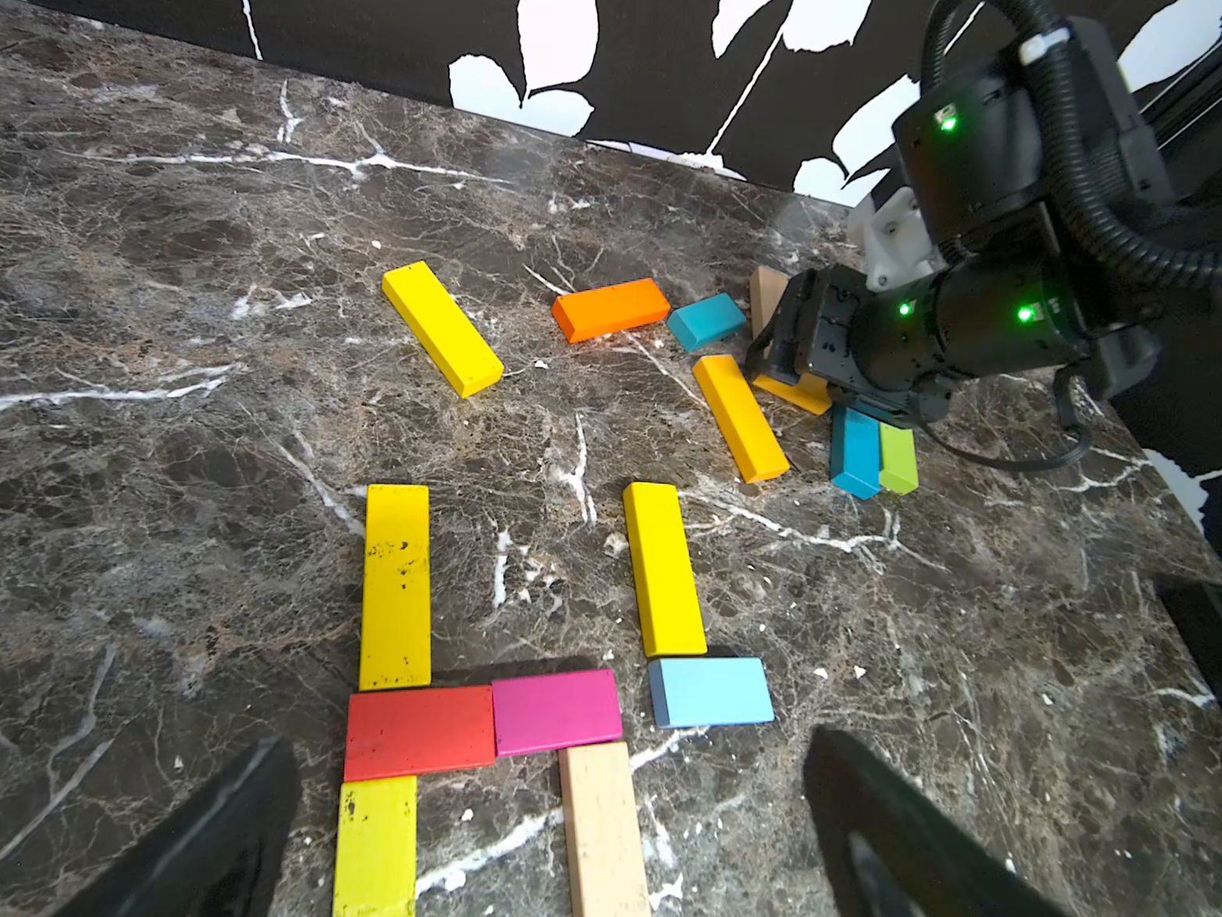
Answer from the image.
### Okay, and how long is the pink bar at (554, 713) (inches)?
~2 in

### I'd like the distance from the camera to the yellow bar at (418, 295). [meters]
~0.33 m

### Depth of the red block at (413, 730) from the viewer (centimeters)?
~22 cm

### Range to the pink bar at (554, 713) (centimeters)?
~24 cm

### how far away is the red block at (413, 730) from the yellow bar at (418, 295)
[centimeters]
~23 cm

